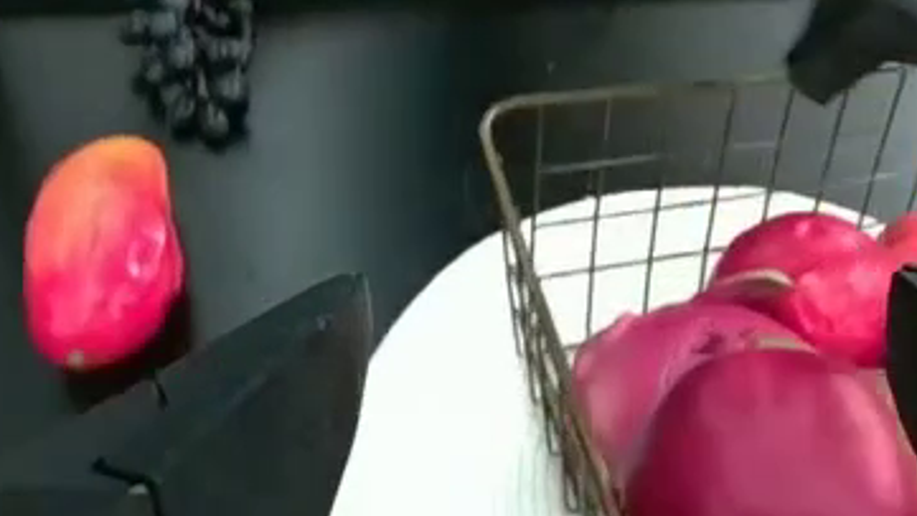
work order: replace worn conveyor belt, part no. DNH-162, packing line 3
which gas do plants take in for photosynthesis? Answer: carbon dioxide
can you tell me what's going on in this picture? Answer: a dark gripper is over a black surface with a red and orange mango-like fruit and some dark grapes, next to a wire basket of reddish-purple round produce on something white.
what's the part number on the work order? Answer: DNH-162
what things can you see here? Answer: a wire basket, reddish-purple round produce, a mango-like fruit, dark grapes, a white surface and black gripper parts
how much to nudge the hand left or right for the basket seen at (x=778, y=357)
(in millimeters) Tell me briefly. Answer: Best guess: 44 mm to the right.
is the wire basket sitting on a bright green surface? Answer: no, the surface under the wire basket is white.
